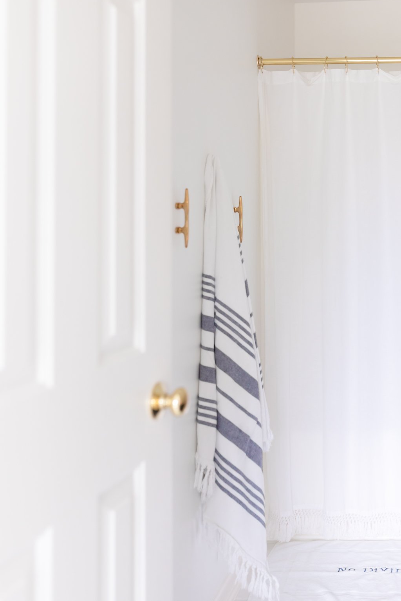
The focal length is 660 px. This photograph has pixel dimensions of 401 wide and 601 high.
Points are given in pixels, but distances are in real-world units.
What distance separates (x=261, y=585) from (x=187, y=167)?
1.24 meters

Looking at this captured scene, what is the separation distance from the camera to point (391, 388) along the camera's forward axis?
260cm

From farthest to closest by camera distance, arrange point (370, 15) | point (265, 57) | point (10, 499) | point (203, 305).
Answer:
point (370, 15) → point (265, 57) → point (203, 305) → point (10, 499)

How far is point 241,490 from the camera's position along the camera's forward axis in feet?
6.39

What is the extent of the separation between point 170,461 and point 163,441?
0.18ft

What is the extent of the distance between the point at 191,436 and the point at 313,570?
98cm

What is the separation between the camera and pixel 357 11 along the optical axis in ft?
11.1

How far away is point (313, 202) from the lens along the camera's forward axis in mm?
2585

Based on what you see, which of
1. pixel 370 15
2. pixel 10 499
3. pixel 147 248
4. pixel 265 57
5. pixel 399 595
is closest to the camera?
pixel 10 499

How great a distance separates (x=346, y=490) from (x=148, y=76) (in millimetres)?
2055

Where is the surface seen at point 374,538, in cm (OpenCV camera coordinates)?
(70, 95, 267)

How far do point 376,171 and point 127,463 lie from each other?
6.40 ft

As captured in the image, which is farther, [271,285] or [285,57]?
[285,57]

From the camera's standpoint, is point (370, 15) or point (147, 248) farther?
point (370, 15)

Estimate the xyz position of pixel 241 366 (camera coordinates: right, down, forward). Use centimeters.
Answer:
(12, 20, 197)

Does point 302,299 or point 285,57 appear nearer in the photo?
point 302,299

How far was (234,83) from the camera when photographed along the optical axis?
2247 mm

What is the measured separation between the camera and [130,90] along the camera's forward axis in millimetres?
955

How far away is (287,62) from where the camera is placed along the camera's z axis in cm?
256

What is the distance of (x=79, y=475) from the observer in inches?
31.8

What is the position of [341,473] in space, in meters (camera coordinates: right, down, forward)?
(0.56, 0.68, 2.62)

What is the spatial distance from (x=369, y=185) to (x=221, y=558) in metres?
1.48

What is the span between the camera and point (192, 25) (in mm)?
1799
